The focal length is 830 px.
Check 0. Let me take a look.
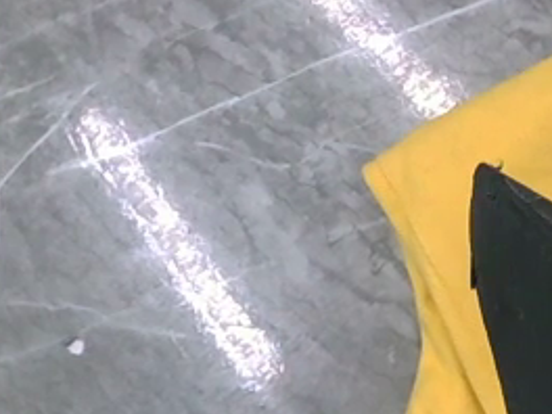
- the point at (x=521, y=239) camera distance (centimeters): 12.0
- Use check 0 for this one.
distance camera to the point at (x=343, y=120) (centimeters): 34.6
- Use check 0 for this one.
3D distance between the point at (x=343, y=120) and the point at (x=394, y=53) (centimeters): 3.6
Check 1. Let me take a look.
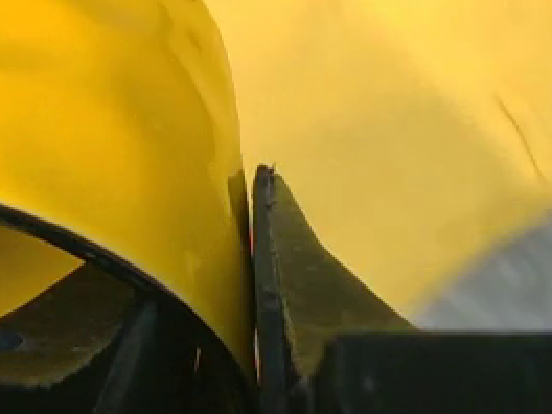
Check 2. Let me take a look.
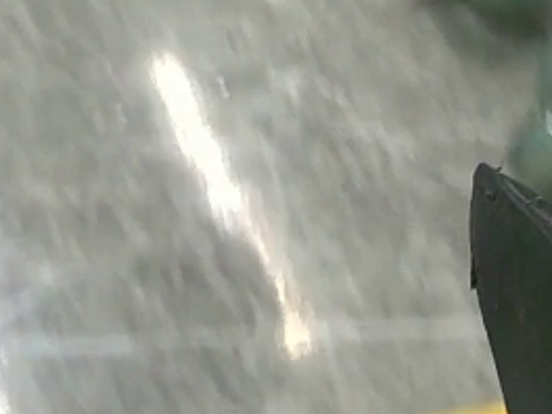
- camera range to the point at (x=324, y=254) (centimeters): 42.7
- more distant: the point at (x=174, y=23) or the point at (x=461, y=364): point at (x=174, y=23)
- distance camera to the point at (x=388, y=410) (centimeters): 39.9
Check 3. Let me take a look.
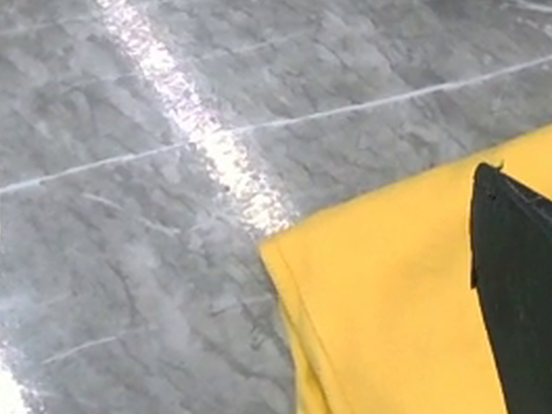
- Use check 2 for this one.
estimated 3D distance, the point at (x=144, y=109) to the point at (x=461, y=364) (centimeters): 21.2
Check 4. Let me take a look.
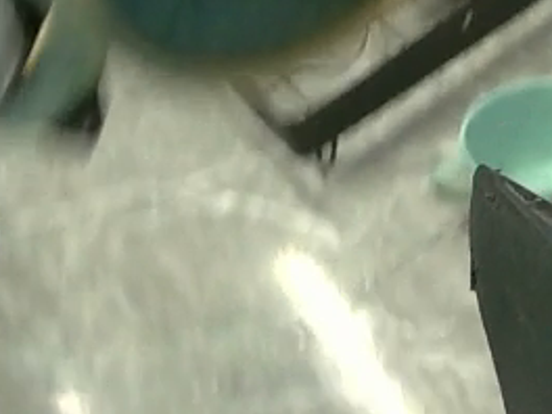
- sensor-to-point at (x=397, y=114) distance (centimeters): 60.7
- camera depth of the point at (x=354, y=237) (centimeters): 55.9
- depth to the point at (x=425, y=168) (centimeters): 57.7
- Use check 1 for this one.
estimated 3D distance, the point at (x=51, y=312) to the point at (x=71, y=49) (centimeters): 3.8
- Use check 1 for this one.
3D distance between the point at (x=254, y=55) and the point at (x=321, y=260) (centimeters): 26.4
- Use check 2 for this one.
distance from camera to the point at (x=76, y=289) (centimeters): 41.8
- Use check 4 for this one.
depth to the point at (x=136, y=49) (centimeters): 17.7
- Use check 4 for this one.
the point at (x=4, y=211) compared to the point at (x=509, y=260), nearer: point at (x=509, y=260)
